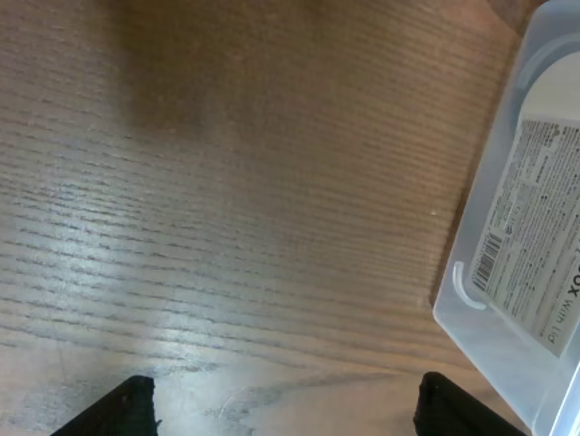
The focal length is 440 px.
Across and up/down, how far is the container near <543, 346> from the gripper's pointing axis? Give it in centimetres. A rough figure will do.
9 centimetres right, 3 centimetres down
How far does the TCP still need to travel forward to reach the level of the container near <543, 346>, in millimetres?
Around 51 millimetres
